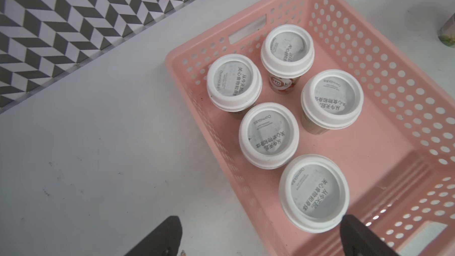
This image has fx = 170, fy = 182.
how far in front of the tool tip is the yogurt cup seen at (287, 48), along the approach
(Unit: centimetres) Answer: 19.2 cm.
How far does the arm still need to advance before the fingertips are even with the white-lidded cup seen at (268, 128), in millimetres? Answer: 115 mm.
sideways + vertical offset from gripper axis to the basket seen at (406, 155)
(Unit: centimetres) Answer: Right: 23.1 cm; down: 6.5 cm.
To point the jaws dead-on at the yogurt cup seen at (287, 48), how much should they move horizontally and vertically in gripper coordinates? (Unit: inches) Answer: Right: 2.0 in; up: 2.7 in.
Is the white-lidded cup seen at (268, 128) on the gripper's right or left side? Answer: Right.
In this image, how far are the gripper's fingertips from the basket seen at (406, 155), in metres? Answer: 0.279 m.
